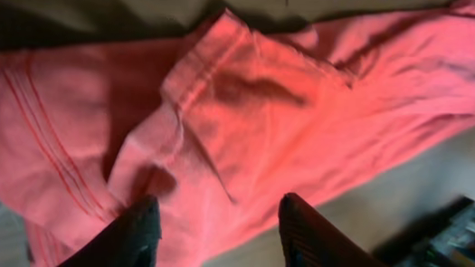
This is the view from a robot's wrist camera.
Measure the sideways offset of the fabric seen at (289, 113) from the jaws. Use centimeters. right 4.5 cm
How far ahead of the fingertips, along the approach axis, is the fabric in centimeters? 9.8 cm
